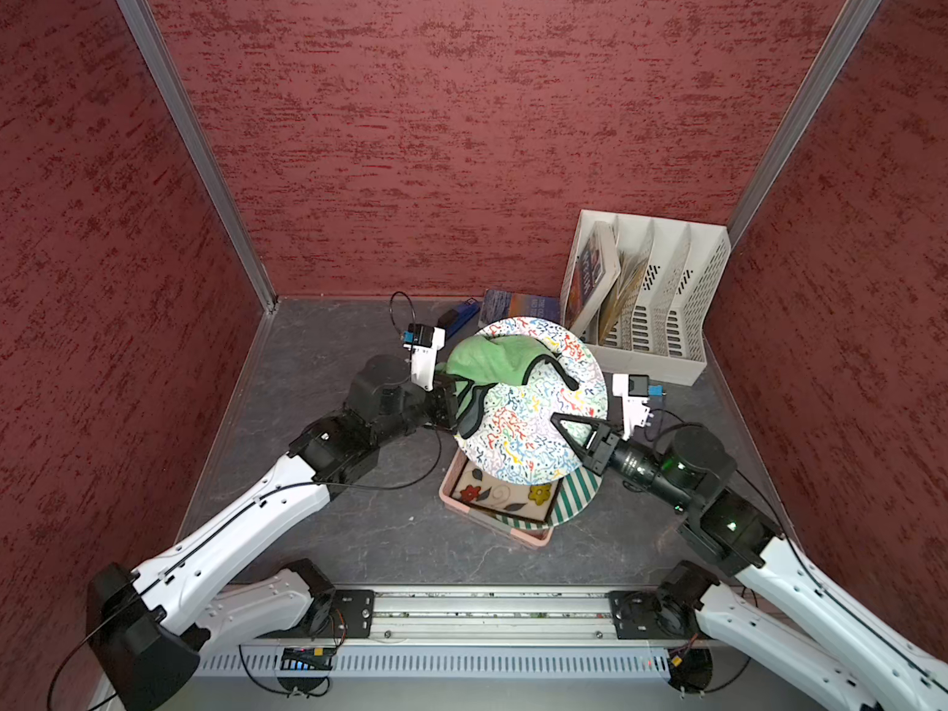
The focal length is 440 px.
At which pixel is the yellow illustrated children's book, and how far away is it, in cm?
(629, 279), 95.9 cm
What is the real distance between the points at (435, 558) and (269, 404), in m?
0.52
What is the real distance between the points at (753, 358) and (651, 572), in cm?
55.0
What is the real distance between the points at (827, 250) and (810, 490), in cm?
45.7
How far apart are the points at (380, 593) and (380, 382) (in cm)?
48.4
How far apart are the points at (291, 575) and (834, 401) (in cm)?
96.6
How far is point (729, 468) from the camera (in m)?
0.50
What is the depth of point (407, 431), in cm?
59.9
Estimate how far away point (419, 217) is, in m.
1.06
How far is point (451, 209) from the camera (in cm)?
104.6
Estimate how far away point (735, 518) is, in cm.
52.6
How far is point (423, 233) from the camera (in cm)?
110.5
